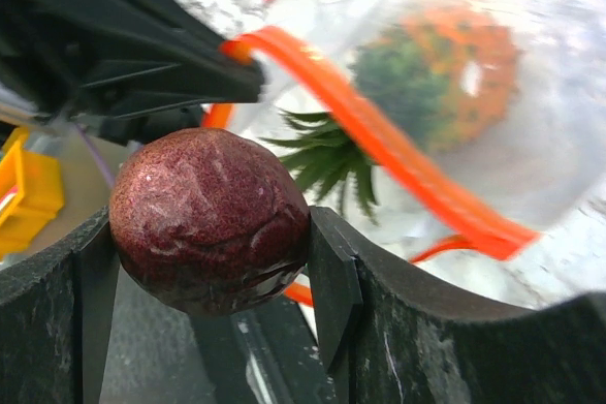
How far should the jaws open to grab the dark red-brown round fruit? A rough figure will do. Tell me briefly.
The physical width of the dark red-brown round fruit comes out to 5 cm.
What's the distance to the dark red-brown round fruit from the camera position? A rough figure will do. Tell me briefly.
The camera is separated from the dark red-brown round fruit by 12 cm.
